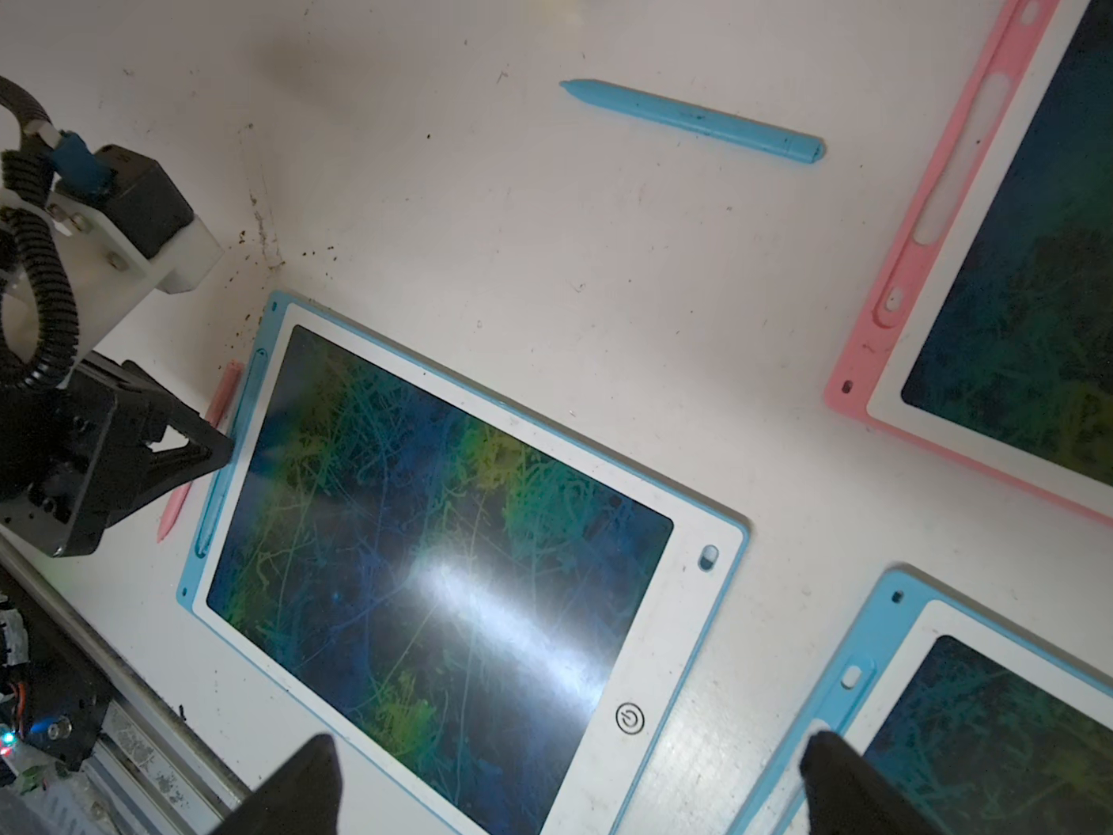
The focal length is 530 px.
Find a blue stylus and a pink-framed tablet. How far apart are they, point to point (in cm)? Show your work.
Blue stylus: at (798, 146), depth ≈ 21.6 cm
Pink-framed tablet: at (1083, 338), depth ≈ 18.3 cm
Offset in the image plane ≈ 11.6 cm
Depth offset = 21.6 - 18.3 = 3.3 cm
Distance = sqrt(offset in the image plane^2 + depth offset^2) = sqrt(11.6^2 + 3.3^2) = 12.1 cm
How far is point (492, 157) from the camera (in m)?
0.260
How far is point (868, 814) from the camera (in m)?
0.081
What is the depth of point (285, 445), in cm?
30.3
